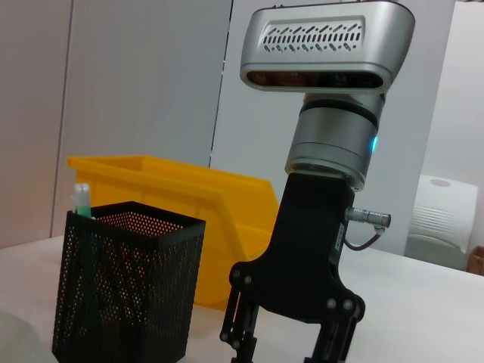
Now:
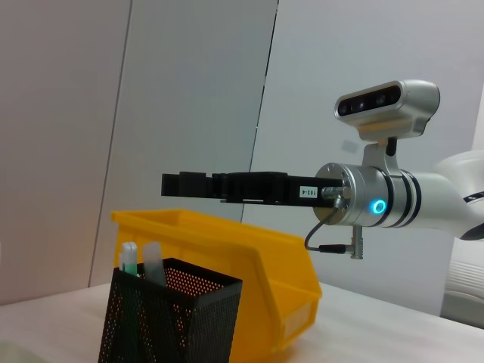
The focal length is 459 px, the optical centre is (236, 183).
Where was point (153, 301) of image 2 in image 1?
[110, 243]
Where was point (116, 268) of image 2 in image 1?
[69, 212]
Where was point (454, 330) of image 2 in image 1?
[416, 267]
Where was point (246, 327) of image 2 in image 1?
[212, 270]
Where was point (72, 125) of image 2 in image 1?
[20, 64]
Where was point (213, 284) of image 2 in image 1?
[175, 226]
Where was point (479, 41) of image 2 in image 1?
out of view
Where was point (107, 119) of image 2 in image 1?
[59, 59]
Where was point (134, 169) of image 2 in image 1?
[92, 114]
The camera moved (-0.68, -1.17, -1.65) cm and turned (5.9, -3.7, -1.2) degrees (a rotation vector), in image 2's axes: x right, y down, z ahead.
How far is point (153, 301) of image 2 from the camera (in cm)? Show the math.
Same point in image 1: (110, 243)
Lens distortion: small
Without the rotation = (110, 243) rotated by (-5.9, 3.7, 1.2) degrees = (138, 288)
Disparity in x = 138 − 153 = -15 px
Pixels from centre = 138 − 236 = -98 px
Depth = (focal length × move right − pixels from centre × move ahead) ÷ disparity = (459 × (-0.68) − (-98) × (-1.65)) ÷ (-15) = (-312.12 − 161.7) ÷ (-15) = -473.82 ÷ (-15) = 31.6 cm
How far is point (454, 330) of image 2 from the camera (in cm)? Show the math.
Same point in image 1: (416, 267)
Lens distortion: small
Without the rotation = (416, 267) rotated by (-5.9, 3.7, 1.2) degrees = (454, 324)
Disparity in y = 324 − 330 = -6 px, too small to triangulate
Depth ≈ 71.4 cm
